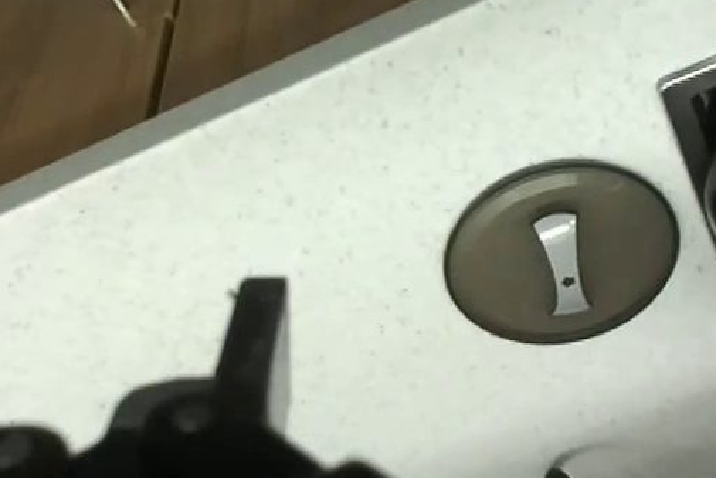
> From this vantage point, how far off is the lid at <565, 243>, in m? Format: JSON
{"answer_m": 0.48}
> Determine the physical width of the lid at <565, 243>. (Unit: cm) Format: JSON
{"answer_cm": 11}
